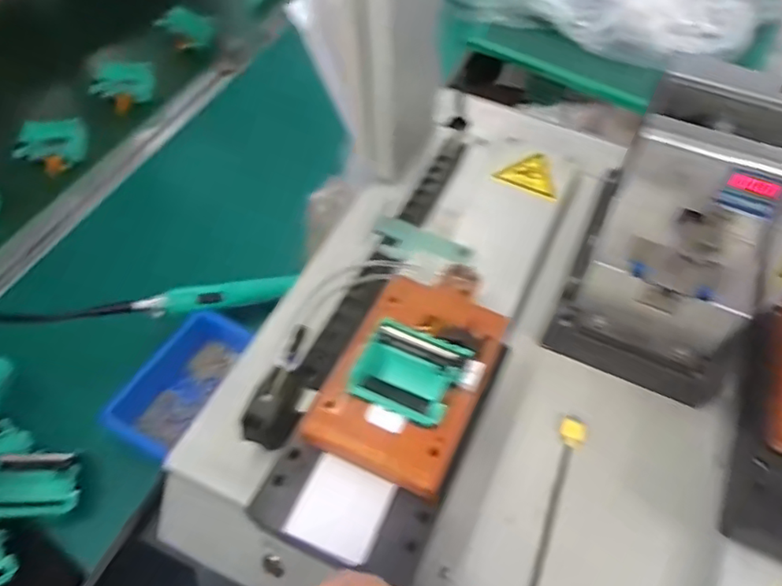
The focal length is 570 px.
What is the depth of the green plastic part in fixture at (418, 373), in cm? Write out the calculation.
Edges: (369, 339), (463, 382)
True span ≈ 7.3 cm
Span in the image = sqrt((463 - 369)^2 + (382 - 339)^2) = 103 px
Depth = focal length * true span / span in the image = 570 * 7.3 / 103 = 40.4 cm
